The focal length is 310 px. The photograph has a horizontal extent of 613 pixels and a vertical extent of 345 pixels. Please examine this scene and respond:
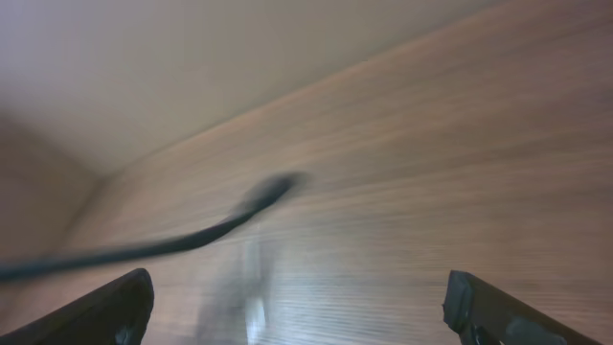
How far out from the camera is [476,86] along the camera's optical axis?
1.016ft

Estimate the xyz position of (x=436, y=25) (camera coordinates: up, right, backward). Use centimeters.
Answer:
(19.3, 17.5, -40.7)

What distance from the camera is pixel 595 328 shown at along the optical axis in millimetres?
161

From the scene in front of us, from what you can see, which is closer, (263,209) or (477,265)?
(477,265)

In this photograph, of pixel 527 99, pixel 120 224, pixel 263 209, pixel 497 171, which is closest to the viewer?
pixel 497 171

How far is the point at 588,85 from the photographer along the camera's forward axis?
243mm

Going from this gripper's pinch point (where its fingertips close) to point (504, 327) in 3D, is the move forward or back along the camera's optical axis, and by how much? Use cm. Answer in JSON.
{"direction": "back", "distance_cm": 2.5}

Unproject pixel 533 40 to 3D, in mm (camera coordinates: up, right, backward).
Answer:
(129, 228, -303)

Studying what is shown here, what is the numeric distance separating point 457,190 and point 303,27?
1.066 feet

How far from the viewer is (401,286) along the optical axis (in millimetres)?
230

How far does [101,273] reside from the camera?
20.87 inches

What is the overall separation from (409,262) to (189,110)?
542 millimetres

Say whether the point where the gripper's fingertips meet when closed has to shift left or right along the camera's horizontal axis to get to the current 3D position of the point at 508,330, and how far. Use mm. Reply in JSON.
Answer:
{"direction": "right", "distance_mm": 46}

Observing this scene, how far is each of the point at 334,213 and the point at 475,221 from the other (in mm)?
127

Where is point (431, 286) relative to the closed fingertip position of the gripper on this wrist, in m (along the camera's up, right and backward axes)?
(-0.046, 0.091, -0.123)

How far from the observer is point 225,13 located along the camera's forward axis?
459mm

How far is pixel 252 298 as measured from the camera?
0.305 metres

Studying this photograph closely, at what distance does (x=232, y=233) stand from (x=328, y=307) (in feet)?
0.584

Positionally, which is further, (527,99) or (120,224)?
(120,224)

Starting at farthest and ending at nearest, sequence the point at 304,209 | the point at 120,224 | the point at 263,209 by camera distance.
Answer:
the point at 120,224 → the point at 263,209 → the point at 304,209

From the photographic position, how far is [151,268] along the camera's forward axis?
44.7 cm

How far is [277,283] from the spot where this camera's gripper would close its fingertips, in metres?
0.218

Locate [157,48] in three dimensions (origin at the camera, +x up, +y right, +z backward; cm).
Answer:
(21.3, -25.2, -53.3)

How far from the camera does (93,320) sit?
67 mm

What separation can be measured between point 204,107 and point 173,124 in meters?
0.102

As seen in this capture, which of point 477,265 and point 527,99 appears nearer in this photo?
point 477,265

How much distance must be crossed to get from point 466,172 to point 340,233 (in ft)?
0.399
